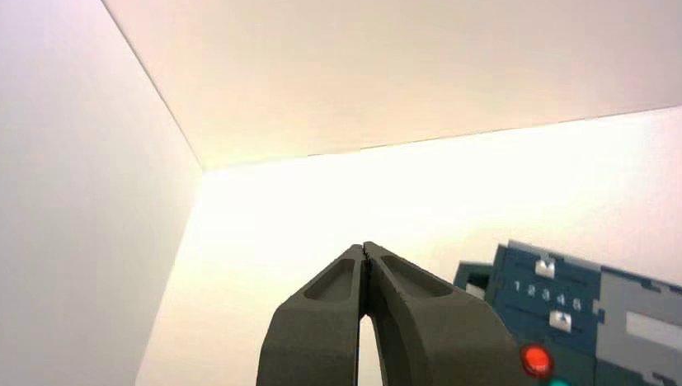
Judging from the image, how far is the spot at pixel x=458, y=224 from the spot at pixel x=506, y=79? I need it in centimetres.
26.5cm
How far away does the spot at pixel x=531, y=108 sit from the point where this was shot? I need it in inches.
25.7in
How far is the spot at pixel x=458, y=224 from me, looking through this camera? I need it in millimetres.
571mm
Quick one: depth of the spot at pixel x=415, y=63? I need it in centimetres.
58.3cm
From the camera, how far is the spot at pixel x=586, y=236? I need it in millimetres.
522mm
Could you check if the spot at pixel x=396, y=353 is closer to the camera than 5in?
Yes
